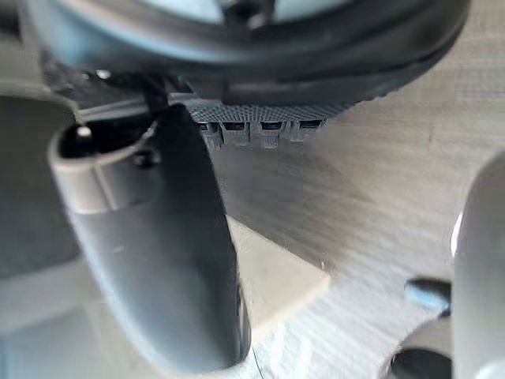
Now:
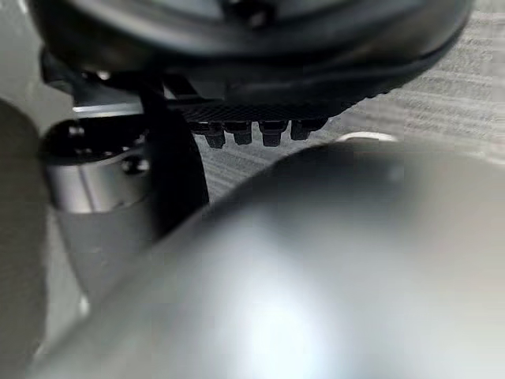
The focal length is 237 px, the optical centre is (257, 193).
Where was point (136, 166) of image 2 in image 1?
on the gripper
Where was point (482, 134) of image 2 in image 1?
[463, 96]
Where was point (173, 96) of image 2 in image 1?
on the gripper
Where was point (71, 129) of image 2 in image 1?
on the gripper
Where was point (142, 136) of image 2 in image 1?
on the gripper
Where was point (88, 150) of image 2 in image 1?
on the gripper
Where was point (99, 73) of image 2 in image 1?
on the gripper
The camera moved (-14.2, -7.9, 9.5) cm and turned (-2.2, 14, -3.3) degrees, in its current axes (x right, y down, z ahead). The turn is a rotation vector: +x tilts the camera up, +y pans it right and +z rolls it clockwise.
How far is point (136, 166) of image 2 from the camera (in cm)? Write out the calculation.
In image 1: it moves with the camera, so can't triangulate
Depth by eye ≈ 5.3 cm
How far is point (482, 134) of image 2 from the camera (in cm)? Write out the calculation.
In image 1: (463, 96)
Lens distortion: small
Without the rotation = (463, 96) rotated by (2.2, -14, 3.3) degrees = (384, 110)
Disparity in x = 384 - 482 = -98 px
Pixels from centre = 384 - 257 = 127 px
Depth = (focal length × move right - pixels from centre × move ahead) / disparity = (237 × (-14.2) - 127 × 9.5) / (-98) = (-3365.4 - 1206.5) / (-98) = -4571.9 / (-98) = 46.7 cm
